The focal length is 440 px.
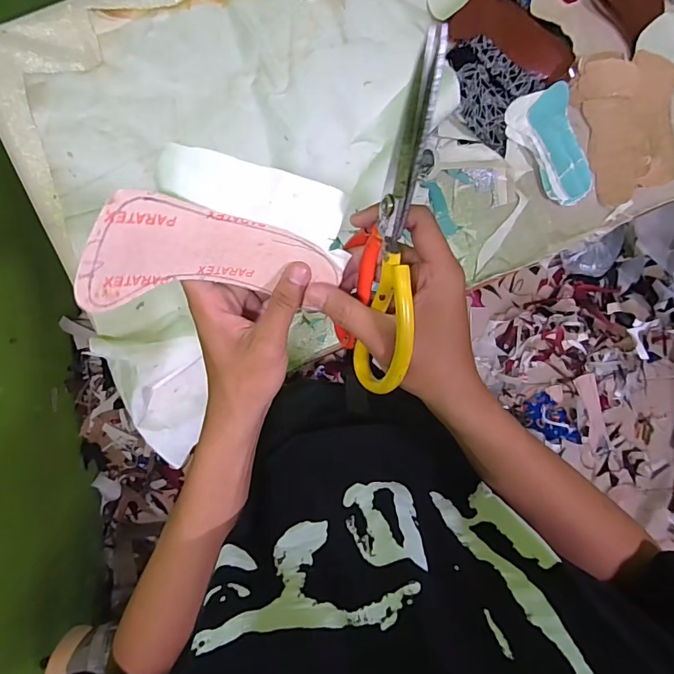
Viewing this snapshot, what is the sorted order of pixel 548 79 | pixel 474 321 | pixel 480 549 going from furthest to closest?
pixel 474 321 → pixel 548 79 → pixel 480 549

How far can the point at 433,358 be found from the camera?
29.0cm

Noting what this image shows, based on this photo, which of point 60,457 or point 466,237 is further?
point 60,457

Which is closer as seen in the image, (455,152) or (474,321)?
(455,152)

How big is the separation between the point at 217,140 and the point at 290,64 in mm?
148

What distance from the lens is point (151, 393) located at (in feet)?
2.070

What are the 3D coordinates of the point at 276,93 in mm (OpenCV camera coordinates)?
(-86, -348, 616)

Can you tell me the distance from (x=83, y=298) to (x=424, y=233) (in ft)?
0.669

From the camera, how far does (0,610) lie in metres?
0.876

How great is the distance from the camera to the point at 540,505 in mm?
326

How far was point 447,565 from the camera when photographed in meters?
0.261

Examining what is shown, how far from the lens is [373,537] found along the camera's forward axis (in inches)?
10.70

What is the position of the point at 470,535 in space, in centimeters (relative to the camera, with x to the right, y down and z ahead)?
(9.1, 13.5, 30.1)

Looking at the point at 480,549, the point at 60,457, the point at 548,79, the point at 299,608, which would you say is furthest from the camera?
the point at 60,457

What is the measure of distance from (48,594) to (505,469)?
1208 millimetres

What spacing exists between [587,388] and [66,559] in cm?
171.0

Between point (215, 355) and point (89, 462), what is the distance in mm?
1271

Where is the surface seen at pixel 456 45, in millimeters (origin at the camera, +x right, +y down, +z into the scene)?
(176, -433, 642)

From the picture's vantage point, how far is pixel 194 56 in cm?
61.9

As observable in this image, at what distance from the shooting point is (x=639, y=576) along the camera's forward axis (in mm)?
303

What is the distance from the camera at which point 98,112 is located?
0.609 metres

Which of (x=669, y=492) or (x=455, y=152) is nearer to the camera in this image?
(x=455, y=152)

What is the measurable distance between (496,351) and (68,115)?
1.362 metres
